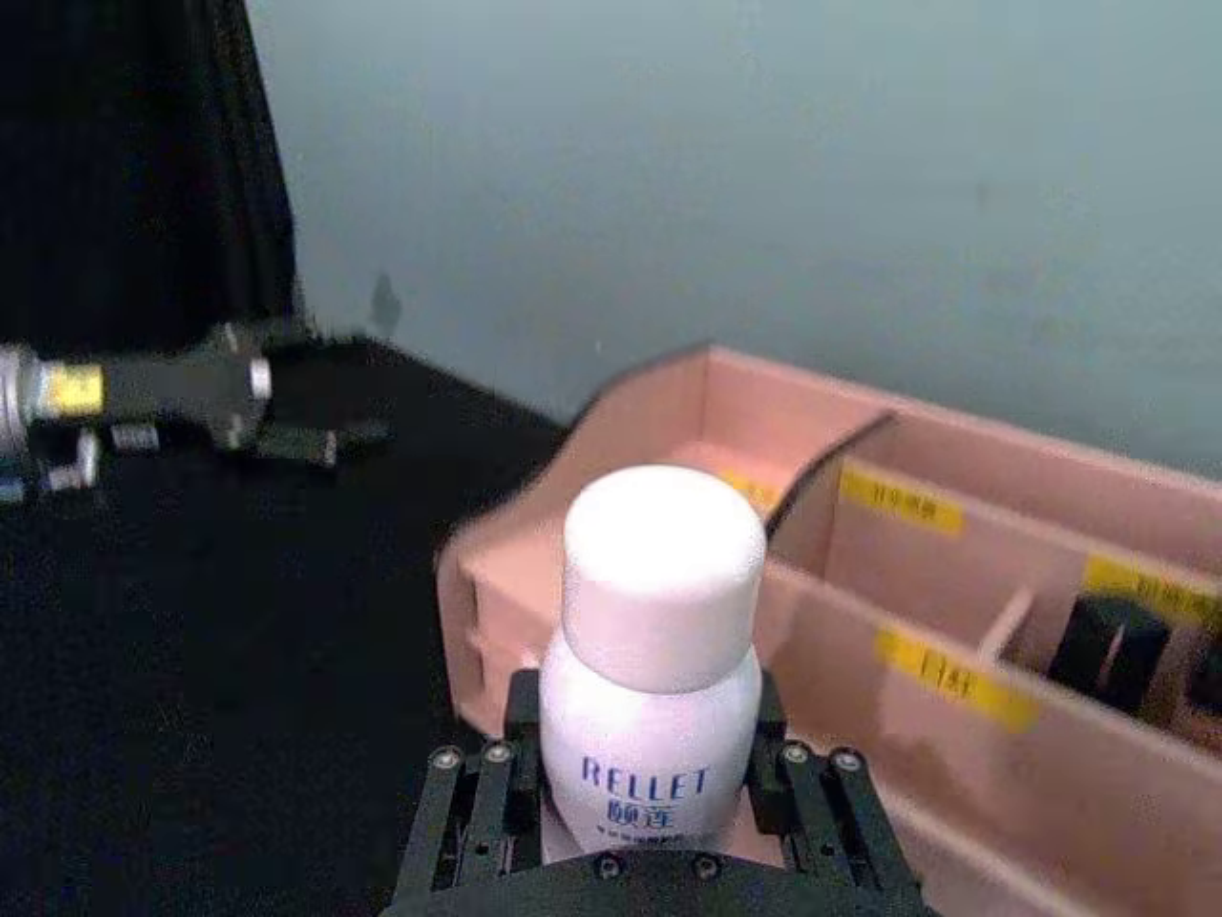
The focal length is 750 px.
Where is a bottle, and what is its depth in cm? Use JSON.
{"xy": [652, 667], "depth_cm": 11.8}
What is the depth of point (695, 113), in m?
0.466
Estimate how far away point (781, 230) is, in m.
0.449
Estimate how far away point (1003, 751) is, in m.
0.235
